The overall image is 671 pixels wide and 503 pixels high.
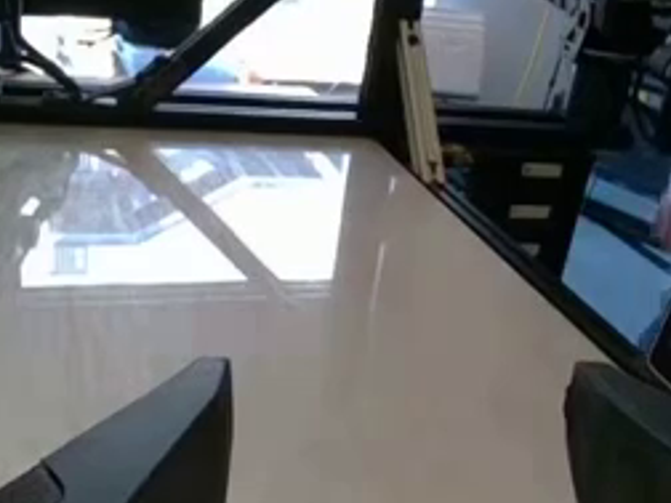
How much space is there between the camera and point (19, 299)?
43.1 cm

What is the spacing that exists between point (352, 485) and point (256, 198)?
0.960 feet

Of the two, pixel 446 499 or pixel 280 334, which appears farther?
pixel 280 334

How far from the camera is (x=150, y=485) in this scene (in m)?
0.070

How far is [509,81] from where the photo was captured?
3.155 metres

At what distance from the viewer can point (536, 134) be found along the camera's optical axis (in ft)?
2.689

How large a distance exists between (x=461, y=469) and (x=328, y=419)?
6.1 centimetres

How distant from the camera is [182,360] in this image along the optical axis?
405mm

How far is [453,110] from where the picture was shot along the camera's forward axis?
2.626 ft

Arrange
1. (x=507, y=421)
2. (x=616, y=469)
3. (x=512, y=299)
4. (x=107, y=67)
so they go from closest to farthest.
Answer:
1. (x=616, y=469)
2. (x=507, y=421)
3. (x=512, y=299)
4. (x=107, y=67)

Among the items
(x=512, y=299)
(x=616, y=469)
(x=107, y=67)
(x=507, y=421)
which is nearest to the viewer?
(x=616, y=469)

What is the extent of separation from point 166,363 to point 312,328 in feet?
0.278

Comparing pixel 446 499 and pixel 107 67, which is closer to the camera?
pixel 446 499

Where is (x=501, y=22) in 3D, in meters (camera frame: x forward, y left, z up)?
(3.044, -0.588, 0.808)

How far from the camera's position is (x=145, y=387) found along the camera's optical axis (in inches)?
15.06

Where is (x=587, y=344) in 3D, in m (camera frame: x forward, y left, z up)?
(0.480, -0.140, -0.052)

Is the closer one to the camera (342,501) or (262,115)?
(342,501)

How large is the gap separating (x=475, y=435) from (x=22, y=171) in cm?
35.6

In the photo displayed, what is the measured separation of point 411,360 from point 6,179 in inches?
11.80

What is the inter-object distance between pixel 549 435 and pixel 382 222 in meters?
0.233

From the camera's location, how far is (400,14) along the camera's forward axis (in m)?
0.741

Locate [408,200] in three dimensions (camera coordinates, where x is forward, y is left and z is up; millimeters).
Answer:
(640, -54, 37)

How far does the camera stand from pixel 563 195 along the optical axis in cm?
85.8
